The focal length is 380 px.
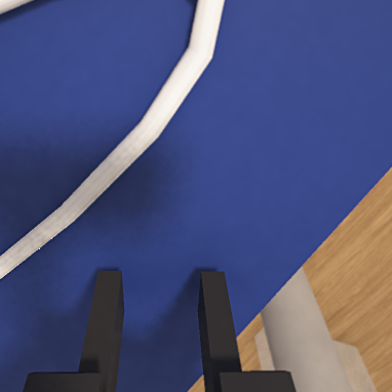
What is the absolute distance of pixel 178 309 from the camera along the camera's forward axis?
15.5cm

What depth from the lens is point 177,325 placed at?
0.16 meters

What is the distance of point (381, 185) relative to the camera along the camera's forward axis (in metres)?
1.31

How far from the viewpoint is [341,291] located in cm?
162.6

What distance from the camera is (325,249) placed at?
1.48m

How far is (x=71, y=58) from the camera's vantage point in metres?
0.09

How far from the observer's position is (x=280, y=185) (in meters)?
0.12

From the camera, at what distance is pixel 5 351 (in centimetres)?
16.4

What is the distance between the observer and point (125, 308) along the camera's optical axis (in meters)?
0.15

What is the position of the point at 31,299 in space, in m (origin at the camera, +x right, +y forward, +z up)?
(-0.064, 0.146, -0.040)

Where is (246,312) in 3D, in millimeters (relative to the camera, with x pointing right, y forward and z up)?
(20, 158, -47)
